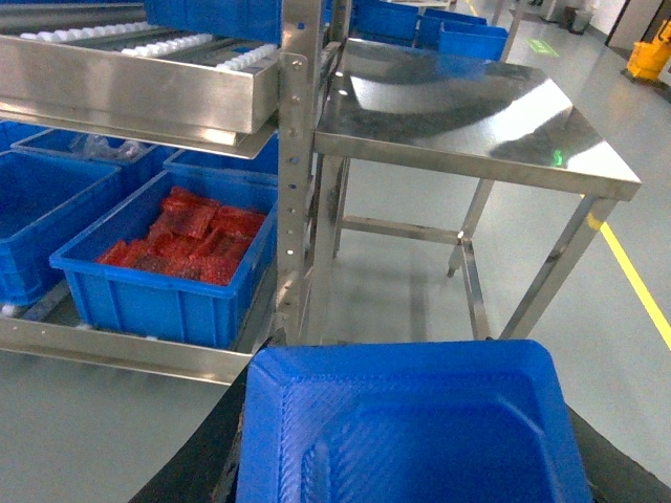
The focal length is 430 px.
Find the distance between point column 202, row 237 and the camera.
41.3 inches
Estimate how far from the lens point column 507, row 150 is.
29.3 inches
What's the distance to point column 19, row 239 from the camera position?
32.4 inches
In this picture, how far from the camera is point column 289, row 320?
37.6 inches
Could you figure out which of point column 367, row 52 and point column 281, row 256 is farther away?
point column 367, row 52
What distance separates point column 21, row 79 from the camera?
19.4 inches
